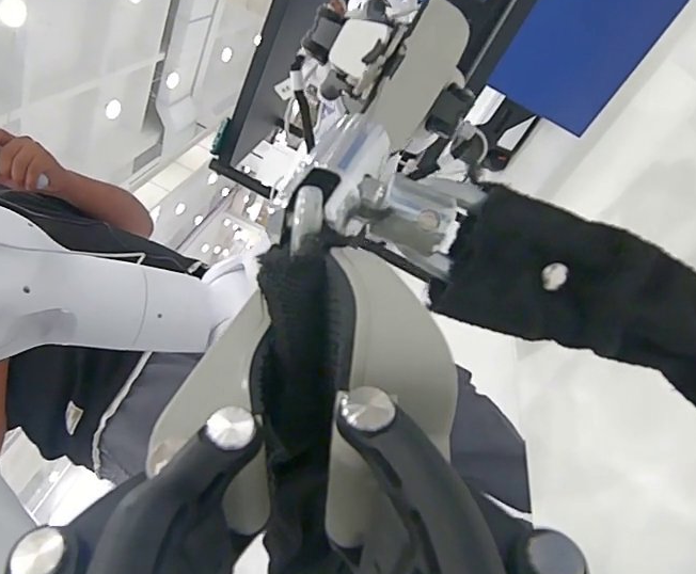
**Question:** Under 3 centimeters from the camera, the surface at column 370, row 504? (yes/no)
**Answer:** No

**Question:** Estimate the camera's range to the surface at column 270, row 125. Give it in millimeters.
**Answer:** 964

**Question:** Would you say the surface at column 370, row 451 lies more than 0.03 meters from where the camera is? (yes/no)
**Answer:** Yes

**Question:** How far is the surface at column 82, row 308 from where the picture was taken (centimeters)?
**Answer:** 45.2

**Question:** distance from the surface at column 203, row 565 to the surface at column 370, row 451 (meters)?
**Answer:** 0.031

